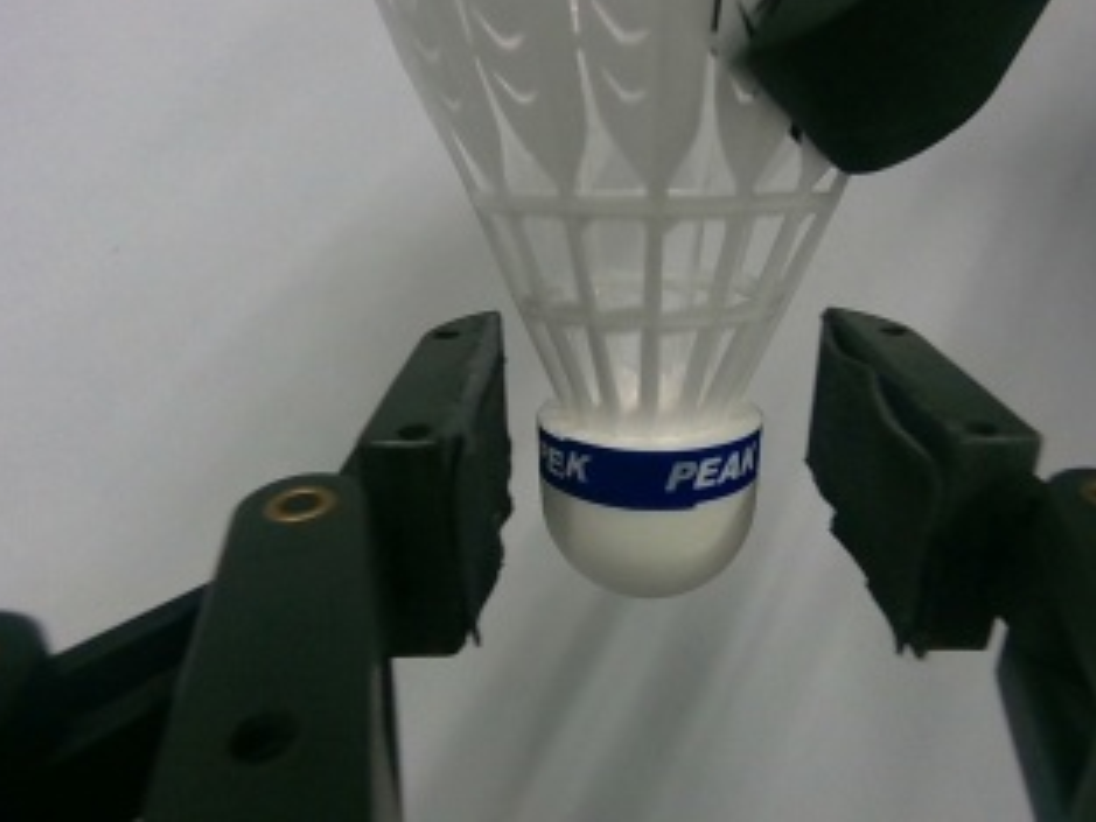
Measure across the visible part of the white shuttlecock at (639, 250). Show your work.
Physical span ≈ 3.1 cm
Opposite edges: (513, 292), (842, 184)
Span in pixels = sqrt((842 - 513)^2 + (292 - 184)^2) = 346 px
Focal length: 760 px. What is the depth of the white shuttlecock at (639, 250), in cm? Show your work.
Distance = focal length * physical span / span in pixels = 760 * 3.1 / 346 = 6.8 cm
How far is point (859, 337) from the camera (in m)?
0.10
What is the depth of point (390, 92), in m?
0.20
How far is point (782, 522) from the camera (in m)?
0.16
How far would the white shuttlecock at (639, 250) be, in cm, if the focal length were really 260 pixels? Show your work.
Distance = focal length * physical span / span in pixels = 260 * 3.1 / 346 = 2.3 cm
